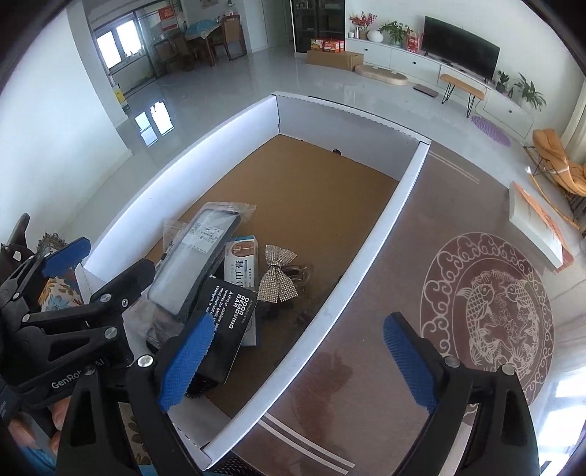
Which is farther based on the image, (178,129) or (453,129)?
(178,129)

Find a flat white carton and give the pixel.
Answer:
[535,227]

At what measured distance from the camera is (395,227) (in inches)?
12.53

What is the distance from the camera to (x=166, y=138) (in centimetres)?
156.6

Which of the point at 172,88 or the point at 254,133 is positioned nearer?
the point at 254,133

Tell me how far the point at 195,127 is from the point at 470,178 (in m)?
1.956

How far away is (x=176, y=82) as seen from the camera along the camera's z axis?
2525 millimetres

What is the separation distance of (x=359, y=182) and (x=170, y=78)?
462.0 centimetres

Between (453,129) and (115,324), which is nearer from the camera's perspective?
(115,324)

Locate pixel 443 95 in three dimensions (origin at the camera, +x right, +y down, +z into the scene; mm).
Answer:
(1610, -1705, 1628)

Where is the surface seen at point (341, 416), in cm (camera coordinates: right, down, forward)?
(5.2, 19.1, 20.5)

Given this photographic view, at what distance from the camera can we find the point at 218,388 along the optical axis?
8.95 inches

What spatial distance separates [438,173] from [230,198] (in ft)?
1.327

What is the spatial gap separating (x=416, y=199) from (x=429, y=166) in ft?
0.378

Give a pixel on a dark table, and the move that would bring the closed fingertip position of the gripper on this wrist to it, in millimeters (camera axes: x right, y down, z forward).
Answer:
(366,366), offset (81, 99, 103)

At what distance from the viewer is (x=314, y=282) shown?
28.4 centimetres

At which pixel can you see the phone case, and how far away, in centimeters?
(194, 256), 26.0 centimeters

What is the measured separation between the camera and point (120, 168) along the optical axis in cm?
145.1

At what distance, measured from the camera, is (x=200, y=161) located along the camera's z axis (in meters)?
0.323

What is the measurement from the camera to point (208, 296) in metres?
0.215

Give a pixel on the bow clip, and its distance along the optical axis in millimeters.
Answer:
(278, 275), 238 millimeters
